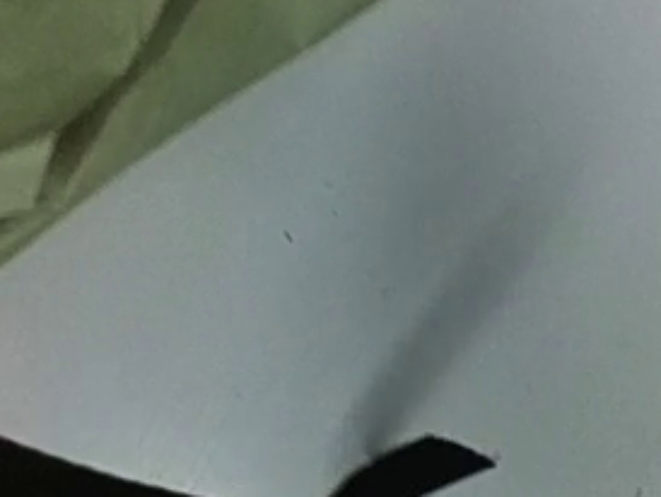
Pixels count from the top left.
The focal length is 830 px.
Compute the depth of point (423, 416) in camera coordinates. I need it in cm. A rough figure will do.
Approximately 36 cm.
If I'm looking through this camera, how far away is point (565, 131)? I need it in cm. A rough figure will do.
Approximately 38 cm.
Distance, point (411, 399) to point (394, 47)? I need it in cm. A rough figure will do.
Approximately 16 cm.
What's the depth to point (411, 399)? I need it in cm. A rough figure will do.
Approximately 36 cm.
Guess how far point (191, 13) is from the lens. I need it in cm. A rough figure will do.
Approximately 33 cm.
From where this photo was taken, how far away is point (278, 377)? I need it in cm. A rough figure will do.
Approximately 36 cm.
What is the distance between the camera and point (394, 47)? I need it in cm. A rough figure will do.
Approximately 38 cm.
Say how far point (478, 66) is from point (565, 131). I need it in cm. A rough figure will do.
Approximately 5 cm.
